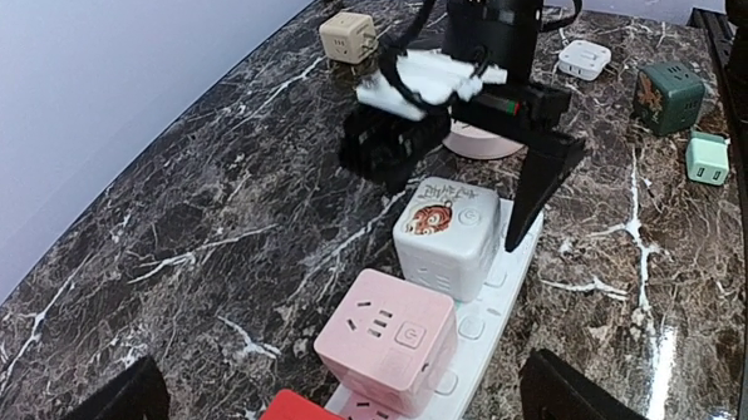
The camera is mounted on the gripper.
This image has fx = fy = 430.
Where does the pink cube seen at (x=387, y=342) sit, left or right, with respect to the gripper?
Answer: right
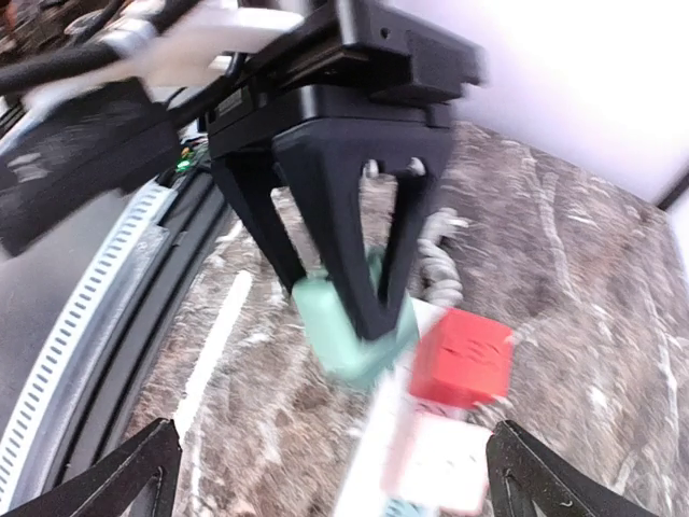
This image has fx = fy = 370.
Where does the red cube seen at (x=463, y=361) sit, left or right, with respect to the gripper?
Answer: right
